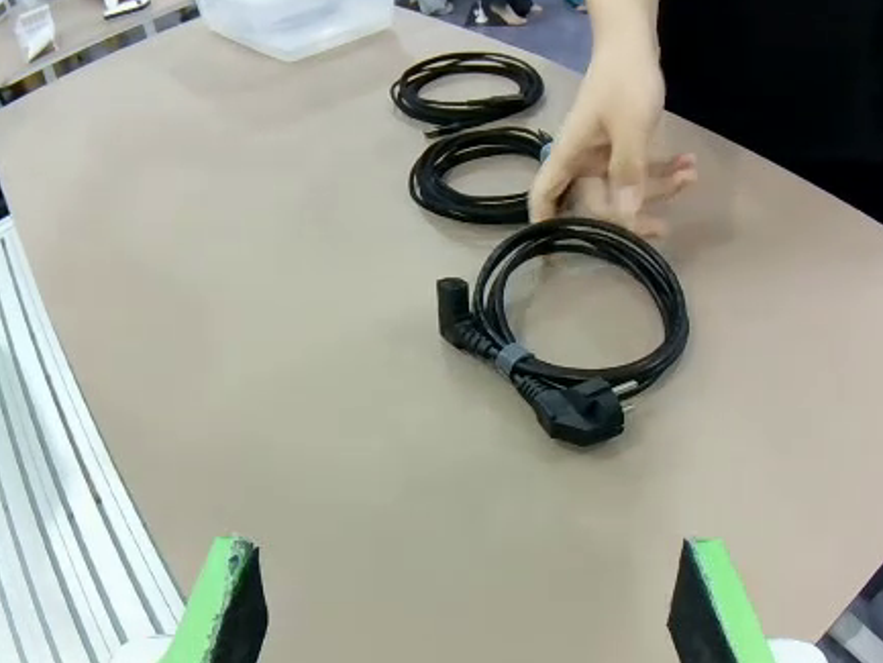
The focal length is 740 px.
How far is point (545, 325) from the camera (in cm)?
48.7
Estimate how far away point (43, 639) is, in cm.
52.8
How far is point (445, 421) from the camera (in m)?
0.443
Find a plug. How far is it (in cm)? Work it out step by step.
Pixel: (584, 415)
Edges: (536, 419), (621, 409)
Apparent size = sqrt((621 - 536)^2 + (419 - 409)^2) = 86 px
Actual size ≈ 4.8 cm
Distance = focal length * actual size / apparent size = 740 * 4.8 / 86 = 41.3 cm
